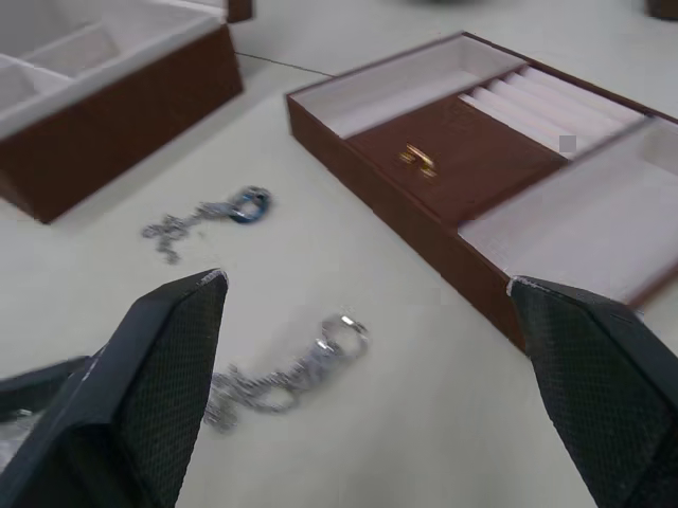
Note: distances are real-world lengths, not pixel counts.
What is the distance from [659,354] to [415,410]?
9.6 centimetres

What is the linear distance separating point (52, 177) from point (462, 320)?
0.222 metres

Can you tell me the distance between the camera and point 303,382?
6.19 inches

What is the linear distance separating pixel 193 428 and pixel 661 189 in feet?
0.831

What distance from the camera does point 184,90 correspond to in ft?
0.881

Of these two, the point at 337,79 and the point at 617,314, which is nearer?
the point at 617,314

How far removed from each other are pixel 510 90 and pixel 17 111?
26.1 centimetres

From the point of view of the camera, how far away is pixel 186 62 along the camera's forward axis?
0.262 m

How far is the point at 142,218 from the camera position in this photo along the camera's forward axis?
0.227 m

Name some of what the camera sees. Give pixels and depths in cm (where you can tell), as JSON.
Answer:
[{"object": "tray", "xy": [477, 159], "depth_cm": 19.7}, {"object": "chains", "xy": [291, 377]}]

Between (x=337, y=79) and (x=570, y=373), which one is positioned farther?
(x=337, y=79)

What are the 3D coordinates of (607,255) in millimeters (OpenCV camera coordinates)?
(127, 0, 191)

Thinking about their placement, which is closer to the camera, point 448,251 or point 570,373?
point 570,373

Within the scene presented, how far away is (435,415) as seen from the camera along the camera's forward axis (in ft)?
0.478

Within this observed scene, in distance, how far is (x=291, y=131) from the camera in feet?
0.885

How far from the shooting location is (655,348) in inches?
2.54

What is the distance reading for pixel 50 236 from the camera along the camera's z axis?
0.222 metres

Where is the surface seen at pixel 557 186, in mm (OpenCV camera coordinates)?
(108, -33, 199)
